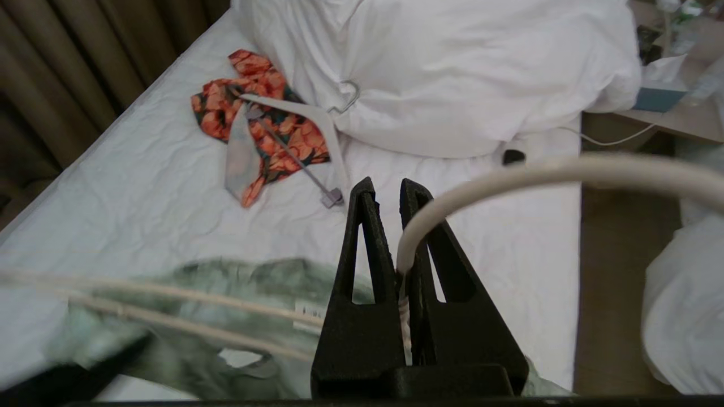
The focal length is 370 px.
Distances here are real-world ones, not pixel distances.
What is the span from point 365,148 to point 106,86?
1262 millimetres

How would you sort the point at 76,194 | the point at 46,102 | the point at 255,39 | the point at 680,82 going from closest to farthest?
the point at 76,194
the point at 255,39
the point at 680,82
the point at 46,102

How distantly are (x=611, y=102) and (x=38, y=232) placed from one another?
138.8cm

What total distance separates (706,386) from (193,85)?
4.775 feet

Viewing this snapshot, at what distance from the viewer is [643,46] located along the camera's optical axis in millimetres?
1268

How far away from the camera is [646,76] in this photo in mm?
1143

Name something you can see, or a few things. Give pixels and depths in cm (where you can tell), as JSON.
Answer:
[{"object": "orange-and-black garment", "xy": [266, 124], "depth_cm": 92.3}, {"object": "thick white hanger", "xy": [317, 113]}, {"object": "big white pillows", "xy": [452, 74], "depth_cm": 78.0}]

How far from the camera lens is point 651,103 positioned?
3.848 feet

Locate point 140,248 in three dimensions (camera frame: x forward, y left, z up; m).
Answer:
(0.756, 0.461, -0.093)

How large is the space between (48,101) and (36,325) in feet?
3.40

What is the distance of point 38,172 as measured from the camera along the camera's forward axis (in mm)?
1431

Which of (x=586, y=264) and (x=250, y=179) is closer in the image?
(x=250, y=179)

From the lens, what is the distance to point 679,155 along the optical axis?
1313 mm

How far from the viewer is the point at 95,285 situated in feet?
2.32

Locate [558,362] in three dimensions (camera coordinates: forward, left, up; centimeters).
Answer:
(68.2, -36.8, -29.9)

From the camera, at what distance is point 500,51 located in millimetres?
788

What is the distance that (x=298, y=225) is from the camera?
31.74 inches

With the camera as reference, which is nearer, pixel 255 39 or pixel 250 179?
pixel 250 179
